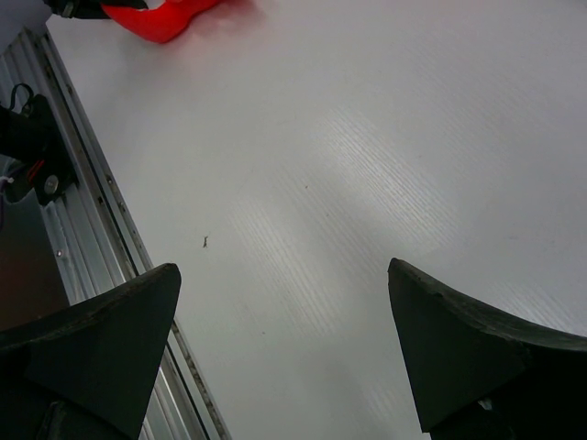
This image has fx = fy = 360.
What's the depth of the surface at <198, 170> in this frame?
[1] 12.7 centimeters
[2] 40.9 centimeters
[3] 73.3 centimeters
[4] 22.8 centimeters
[2] 40.9 centimeters
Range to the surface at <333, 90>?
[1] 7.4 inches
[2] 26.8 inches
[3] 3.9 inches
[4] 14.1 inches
[4] 14.1 inches
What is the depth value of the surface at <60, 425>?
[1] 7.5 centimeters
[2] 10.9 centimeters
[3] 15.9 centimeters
[1] 7.5 centimeters
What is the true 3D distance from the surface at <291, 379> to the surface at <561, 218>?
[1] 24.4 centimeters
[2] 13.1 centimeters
[1] 24.4 centimeters
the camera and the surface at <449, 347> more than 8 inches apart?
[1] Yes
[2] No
[2] No
